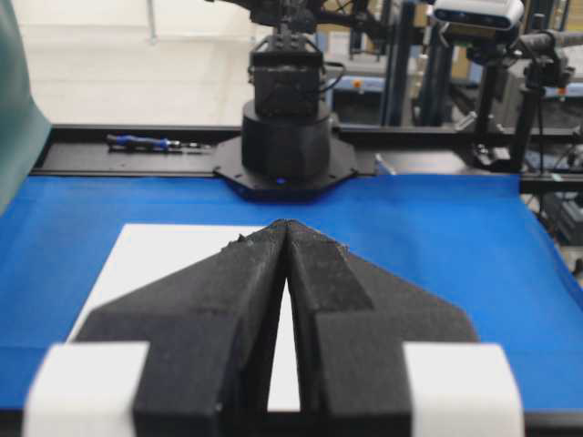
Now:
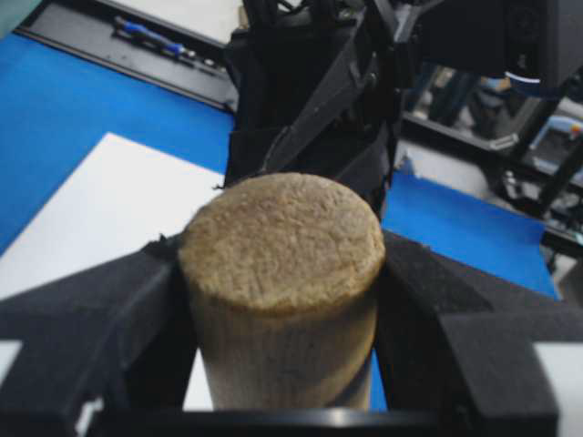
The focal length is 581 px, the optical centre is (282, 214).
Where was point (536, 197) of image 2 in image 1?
[507, 156]
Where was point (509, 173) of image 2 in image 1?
[480, 145]
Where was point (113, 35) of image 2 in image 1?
[110, 151]
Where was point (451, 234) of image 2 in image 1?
[436, 211]
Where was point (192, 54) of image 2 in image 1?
[178, 143]
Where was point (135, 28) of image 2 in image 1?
[125, 139]
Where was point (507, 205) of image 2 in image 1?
[484, 171]
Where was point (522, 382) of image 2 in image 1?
on the gripper
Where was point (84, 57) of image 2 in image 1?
[90, 175]
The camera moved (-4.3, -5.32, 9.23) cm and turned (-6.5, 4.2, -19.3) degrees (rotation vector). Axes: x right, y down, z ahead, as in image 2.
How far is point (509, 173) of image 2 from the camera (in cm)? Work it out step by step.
In image 1: (480, 145)
Lens distortion: small
With the camera's turn undone = (480, 145) rotated by (6.5, -4.2, 19.3) degrees = (459, 143)
Disparity in x = 459 - 509 = -50 px
Pixels from centre = 459 - 282 = 177 px
Depth = (focal length * move right - pixels from centre * move ahead) / disparity = (581 * (-4.3) - 177 * 9.23) / (-50) = (-2498.3 - 1633.71) / (-50) = -4132.01 / (-50) = 82.6 cm
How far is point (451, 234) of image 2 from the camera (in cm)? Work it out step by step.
In image 1: (436, 211)
Lens distortion: small
With the camera's turn undone = (436, 211) rotated by (6.5, -4.2, 19.3) degrees = (396, 190)
Disparity in x = 396 - 451 = -55 px
Pixels from centre = 396 - 282 = 114 px
Depth = (focal length * move right - pixels from centre * move ahead) / disparity = (581 * (-4.3) - 114 * 9.23) / (-55) = (-2498.3 - 1052.22) / (-55) = -3550.52 / (-55) = 64.6 cm
